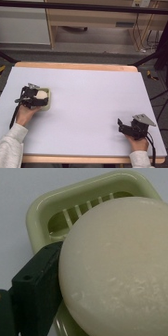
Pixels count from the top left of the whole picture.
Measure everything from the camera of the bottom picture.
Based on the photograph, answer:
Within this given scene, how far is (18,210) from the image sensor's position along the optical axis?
0.570 ft

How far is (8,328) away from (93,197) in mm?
106

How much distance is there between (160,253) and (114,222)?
2.1 centimetres

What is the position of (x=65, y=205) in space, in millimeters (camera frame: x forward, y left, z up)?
(139, 12, 32)

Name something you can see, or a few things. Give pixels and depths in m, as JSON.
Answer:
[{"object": "pale green slotted soap dish", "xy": [55, 207], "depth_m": 0.138}]

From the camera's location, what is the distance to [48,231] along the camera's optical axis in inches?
5.37

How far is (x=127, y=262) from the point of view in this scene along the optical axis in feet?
0.226

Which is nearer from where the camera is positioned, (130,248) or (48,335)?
(130,248)

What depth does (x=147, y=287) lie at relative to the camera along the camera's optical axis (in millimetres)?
64

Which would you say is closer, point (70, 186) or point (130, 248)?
point (130, 248)

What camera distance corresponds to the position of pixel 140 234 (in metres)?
0.072

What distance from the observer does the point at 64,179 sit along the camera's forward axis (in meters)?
0.181

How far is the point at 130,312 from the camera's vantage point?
0.063 meters

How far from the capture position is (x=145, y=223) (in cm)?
7.5

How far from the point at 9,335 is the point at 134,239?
48 millimetres

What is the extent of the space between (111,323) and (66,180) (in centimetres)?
14.7

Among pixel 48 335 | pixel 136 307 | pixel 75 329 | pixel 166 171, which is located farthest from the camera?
pixel 166 171

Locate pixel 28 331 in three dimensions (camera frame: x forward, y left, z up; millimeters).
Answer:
(73, 19, -27)
